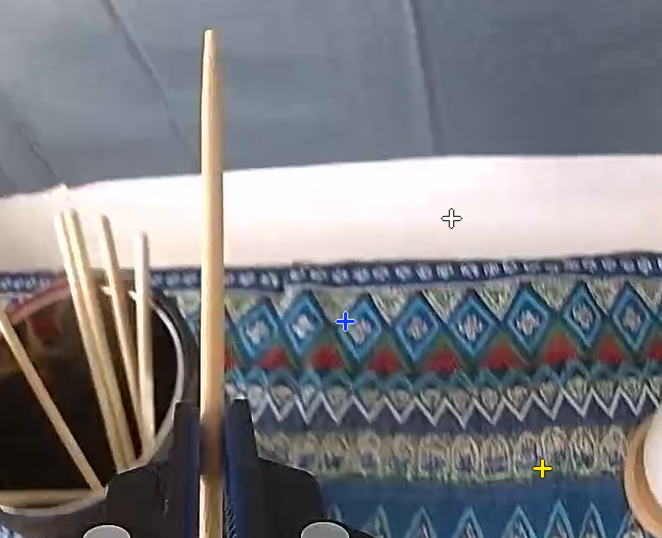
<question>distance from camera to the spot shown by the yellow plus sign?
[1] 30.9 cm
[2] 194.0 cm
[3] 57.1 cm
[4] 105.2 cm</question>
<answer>1</answer>
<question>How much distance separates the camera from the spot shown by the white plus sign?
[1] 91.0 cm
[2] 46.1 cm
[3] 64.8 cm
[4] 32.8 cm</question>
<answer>2</answer>
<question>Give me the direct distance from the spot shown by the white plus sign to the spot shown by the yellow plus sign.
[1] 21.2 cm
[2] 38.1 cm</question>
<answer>1</answer>
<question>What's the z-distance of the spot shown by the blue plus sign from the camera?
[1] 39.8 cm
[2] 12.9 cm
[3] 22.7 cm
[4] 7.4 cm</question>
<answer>1</answer>
